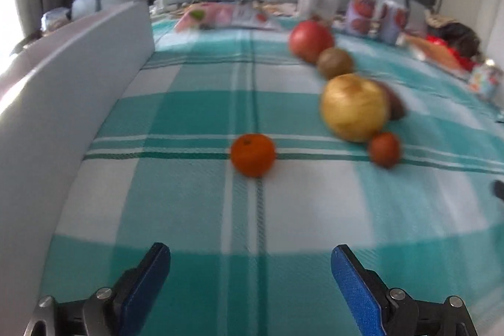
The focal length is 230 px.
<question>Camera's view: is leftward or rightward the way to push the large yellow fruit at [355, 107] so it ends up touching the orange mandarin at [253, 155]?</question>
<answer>leftward</answer>
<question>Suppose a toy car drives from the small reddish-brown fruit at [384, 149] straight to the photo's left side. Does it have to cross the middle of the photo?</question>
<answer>yes</answer>
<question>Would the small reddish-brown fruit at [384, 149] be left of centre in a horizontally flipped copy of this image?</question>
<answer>yes</answer>
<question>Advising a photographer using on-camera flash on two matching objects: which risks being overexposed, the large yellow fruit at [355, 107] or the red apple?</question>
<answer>the large yellow fruit</answer>
